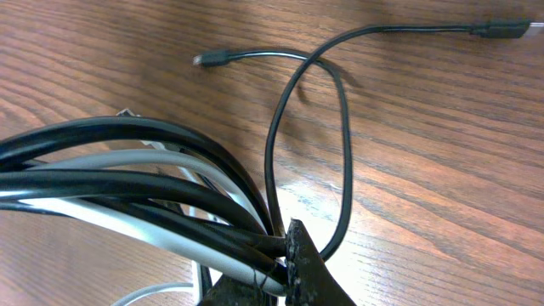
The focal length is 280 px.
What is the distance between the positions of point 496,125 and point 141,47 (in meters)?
0.255

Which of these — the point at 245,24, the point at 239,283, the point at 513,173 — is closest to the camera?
the point at 239,283

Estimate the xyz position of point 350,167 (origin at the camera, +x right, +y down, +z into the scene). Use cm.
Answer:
(5.4, 1.0, 18.4)

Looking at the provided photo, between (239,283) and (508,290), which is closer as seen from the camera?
(239,283)

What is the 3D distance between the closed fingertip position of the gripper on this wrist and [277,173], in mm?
106

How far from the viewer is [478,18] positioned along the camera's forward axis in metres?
0.157

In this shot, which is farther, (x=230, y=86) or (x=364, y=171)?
(x=230, y=86)

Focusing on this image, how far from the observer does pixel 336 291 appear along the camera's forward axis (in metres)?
0.054

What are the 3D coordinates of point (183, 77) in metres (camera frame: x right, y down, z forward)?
(-0.067, -0.058, 0.214)

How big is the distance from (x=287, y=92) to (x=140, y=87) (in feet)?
0.409

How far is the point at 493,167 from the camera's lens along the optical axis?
161 millimetres

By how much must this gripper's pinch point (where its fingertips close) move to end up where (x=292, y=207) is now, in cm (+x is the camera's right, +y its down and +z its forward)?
(1.7, 0.5, 10.3)

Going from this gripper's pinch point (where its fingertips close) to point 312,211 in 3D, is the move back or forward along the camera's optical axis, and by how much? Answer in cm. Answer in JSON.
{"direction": "forward", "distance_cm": 9.9}

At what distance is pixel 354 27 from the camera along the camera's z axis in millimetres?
177

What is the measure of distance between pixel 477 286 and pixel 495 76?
0.127 meters

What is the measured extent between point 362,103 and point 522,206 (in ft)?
0.359

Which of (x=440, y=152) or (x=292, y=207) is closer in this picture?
(x=440, y=152)

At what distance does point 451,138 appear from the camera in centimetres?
16.6

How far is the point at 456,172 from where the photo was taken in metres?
0.167

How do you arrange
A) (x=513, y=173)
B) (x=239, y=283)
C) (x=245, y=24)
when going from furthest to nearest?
(x=245, y=24)
(x=513, y=173)
(x=239, y=283)

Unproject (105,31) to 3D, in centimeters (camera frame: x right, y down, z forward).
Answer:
(-13.9, -10.2, 23.2)

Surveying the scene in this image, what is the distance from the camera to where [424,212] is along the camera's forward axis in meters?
0.174

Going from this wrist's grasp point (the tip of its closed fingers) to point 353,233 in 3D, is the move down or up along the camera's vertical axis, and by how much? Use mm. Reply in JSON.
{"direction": "down", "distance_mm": 21}

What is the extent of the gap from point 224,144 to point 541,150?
19.5 cm

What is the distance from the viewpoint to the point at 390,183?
0.178 meters

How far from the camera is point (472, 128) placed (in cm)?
16.3

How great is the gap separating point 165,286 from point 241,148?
13.8 centimetres
